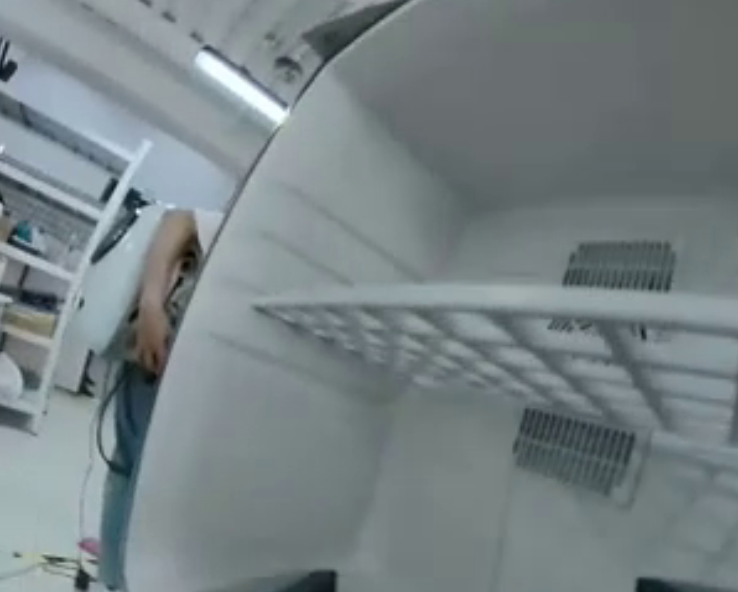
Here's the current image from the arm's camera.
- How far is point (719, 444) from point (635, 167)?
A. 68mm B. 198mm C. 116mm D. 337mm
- B
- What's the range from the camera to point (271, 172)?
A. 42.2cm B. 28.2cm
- B
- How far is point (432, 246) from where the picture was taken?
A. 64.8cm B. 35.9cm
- B
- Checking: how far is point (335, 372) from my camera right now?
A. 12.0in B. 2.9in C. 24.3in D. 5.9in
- A
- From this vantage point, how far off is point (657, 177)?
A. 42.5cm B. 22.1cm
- B
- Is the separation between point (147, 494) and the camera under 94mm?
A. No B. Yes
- A
